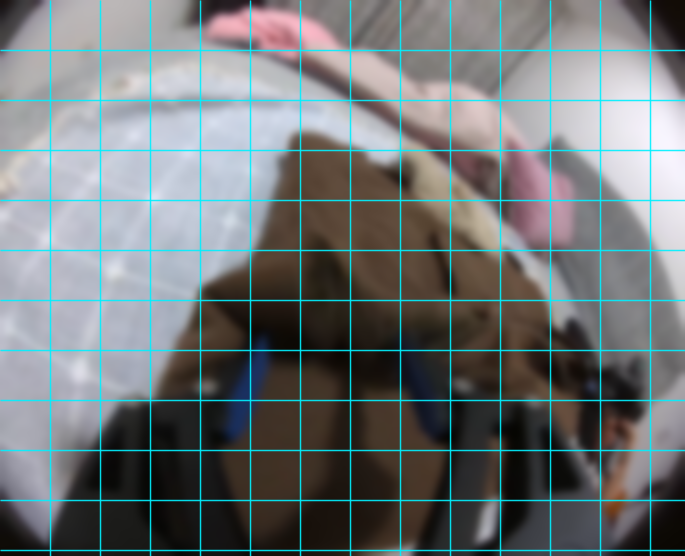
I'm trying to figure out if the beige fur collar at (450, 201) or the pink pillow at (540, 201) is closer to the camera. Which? the beige fur collar
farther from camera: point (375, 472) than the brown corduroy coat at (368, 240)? no
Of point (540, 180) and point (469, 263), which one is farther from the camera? point (540, 180)
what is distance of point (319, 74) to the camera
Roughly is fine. about 0.58 meters
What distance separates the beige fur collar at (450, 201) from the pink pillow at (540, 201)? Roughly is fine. about 0.71 meters
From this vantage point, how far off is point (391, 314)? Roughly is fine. about 0.13 meters
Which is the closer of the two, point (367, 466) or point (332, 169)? point (367, 466)
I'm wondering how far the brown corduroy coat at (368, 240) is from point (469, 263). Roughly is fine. about 0.16 meters
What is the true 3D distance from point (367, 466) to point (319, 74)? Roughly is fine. about 0.81 meters
